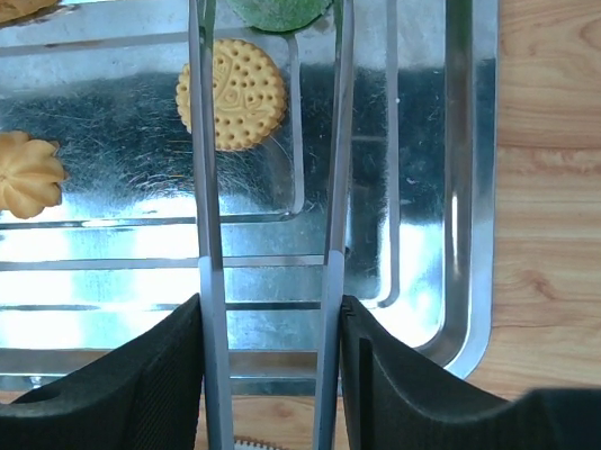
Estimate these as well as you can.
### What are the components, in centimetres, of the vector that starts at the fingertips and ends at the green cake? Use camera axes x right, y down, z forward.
(-0.2, -12.3, 6.0)

